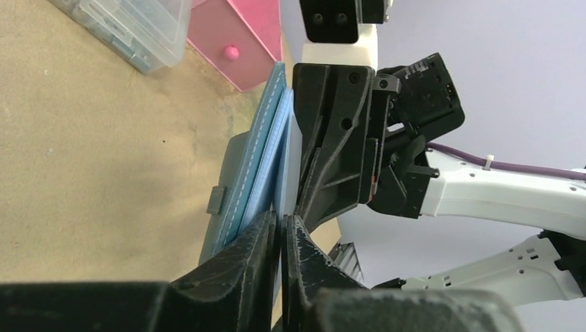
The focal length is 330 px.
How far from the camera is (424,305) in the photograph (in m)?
0.03

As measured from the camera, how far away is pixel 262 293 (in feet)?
0.30

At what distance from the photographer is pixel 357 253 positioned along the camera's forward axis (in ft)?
2.66

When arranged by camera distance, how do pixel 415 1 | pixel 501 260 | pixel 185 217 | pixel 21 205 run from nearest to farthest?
pixel 21 205
pixel 185 217
pixel 501 260
pixel 415 1

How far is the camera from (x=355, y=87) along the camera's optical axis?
222 millimetres

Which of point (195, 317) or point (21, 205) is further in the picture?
point (21, 205)

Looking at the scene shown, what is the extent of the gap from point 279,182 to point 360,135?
0.360 ft

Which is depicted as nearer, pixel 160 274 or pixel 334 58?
pixel 334 58

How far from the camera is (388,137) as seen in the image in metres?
0.33

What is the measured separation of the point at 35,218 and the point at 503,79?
0.78m

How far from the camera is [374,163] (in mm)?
241

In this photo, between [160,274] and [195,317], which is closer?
[195,317]

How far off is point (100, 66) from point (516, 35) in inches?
28.92

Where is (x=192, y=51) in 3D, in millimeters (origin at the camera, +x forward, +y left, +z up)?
(401, 123, 140)

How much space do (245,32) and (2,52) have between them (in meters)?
0.24

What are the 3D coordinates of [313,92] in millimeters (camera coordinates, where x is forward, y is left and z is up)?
(231, -14, 52)

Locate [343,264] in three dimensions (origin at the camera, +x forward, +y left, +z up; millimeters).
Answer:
(710, -110, -213)

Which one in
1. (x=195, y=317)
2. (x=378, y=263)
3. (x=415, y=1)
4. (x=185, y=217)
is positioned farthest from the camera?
(x=378, y=263)

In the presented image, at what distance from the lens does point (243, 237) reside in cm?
10.7

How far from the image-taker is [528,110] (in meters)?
0.65

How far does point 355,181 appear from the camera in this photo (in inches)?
9.50

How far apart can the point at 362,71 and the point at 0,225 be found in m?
0.24

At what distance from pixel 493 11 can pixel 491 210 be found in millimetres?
521
